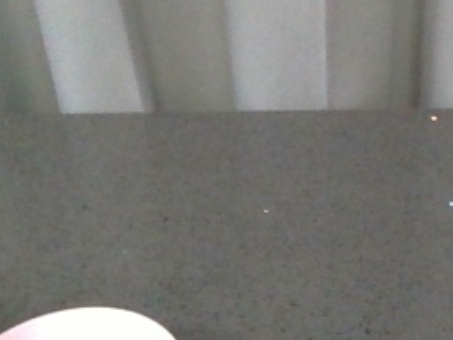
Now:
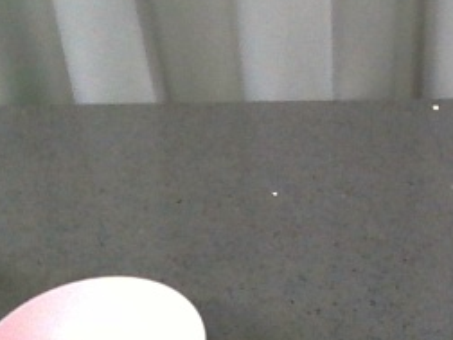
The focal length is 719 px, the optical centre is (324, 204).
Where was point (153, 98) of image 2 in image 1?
[140, 106]
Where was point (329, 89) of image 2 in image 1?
[324, 97]
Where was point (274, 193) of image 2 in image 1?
[265, 210]
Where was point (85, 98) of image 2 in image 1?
[70, 106]
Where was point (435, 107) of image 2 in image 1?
[434, 117]
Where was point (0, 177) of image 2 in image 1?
out of view
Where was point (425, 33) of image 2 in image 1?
[423, 40]
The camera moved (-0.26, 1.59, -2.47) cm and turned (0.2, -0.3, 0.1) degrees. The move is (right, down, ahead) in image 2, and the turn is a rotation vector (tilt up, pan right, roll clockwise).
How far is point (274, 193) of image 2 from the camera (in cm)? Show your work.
In image 1: (265, 210)
Lens distortion: small
Without the rotation = (265, 210) rotated by (-0.2, 0.3, -0.1) degrees = (269, 213)
Parallax in y = 213 - 193 = 20 px
Pixels from centre = 213 - 204 = 9 px
Depth = (focal length * move down - pixels from centre * move ahead) / parallax = (719 * 1.59 - 9 * (-2.47)) / 20 = (1143.21 - (-22.23)) / 20 = 1165.44 / 20 = 58.3 cm
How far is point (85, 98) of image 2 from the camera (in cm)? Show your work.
In image 1: (70, 106)
Lens distortion: small
Without the rotation = (70, 106) rotated by (-0.2, 0.3, -0.1) degrees = (74, 109)
Parallax in x = 74 - 85 = -11 px
Pixels from centre = 74 - 324 = -250 px
Depth = (focal length * move right - pixels from centre * move ahead) / parallax = (719 * (-0.26) - (-250) * (-2.47)) / (-11) = (-186.94 - 617.5) / (-11) = -804.44 / (-11) = 73.1 cm
